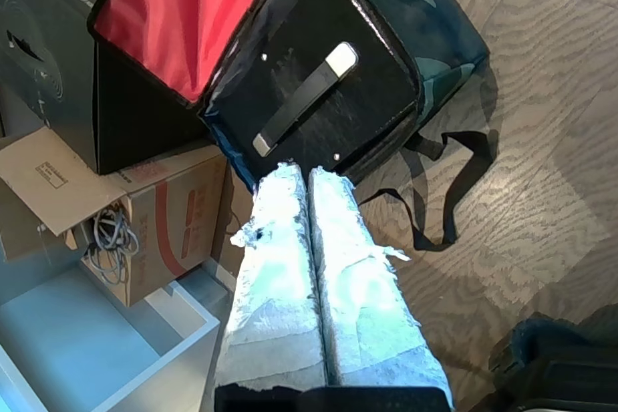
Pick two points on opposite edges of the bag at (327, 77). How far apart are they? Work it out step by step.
True size: about 41.0 cm
Endpoints: (143, 77), (468, 77)
Apparent size = 468 - 143 = 325 px
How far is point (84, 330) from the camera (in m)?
1.211
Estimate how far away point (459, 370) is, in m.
0.691
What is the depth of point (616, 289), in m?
0.498
